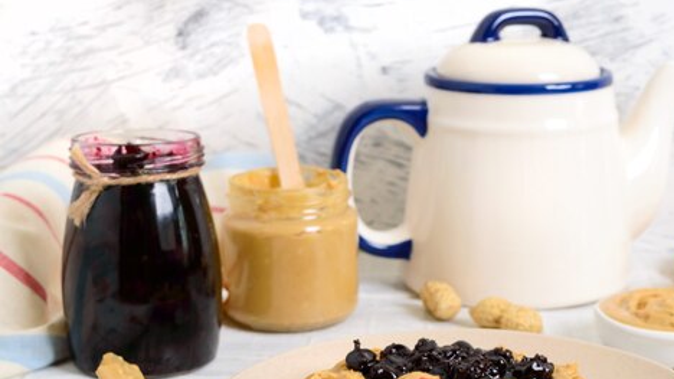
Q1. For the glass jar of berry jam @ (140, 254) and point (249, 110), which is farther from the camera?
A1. Point (249, 110).

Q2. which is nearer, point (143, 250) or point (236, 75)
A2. Point (143, 250).

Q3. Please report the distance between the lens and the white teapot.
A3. 89.8 centimeters.

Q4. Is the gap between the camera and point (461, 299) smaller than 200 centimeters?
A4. Yes.

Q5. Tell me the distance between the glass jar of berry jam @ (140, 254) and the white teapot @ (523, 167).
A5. 20.8 centimeters.

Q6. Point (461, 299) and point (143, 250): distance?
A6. 19.4 centimeters.

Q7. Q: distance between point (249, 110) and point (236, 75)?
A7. 2.1 centimeters.

